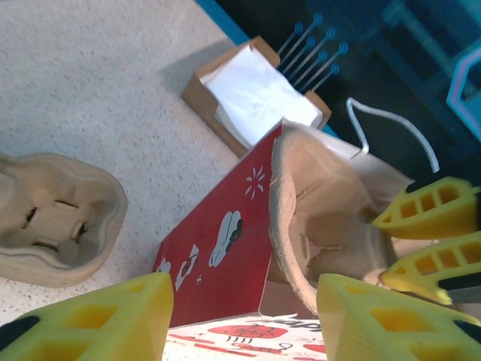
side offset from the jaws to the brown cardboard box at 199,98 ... Left by 0.072 meters
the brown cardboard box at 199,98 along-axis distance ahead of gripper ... 0.396 meters
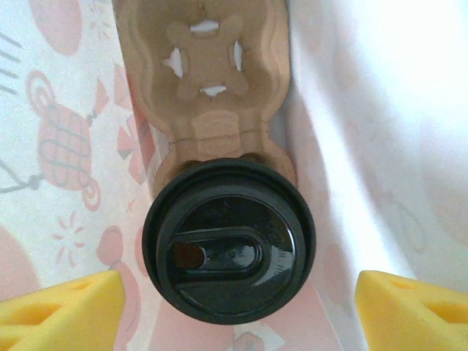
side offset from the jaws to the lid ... Left by 0.004 meters
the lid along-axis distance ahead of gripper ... 0.039 meters
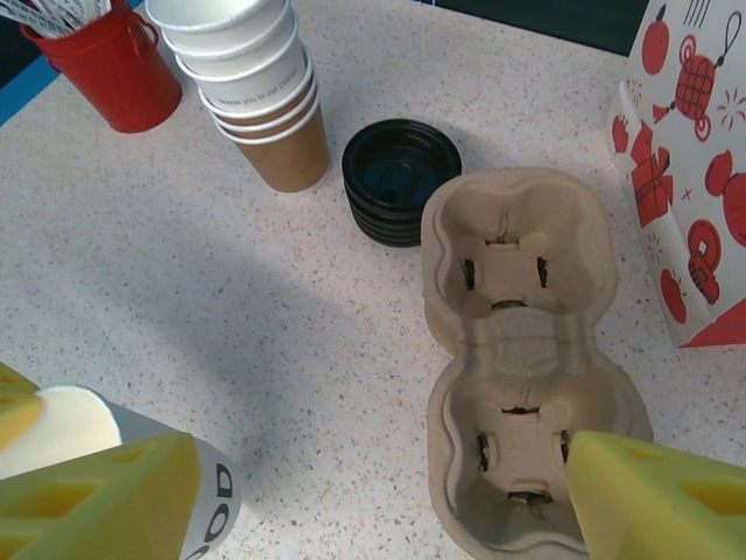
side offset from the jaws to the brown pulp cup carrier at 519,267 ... Right by 0.091 meters
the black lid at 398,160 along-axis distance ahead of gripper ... 0.307 meters
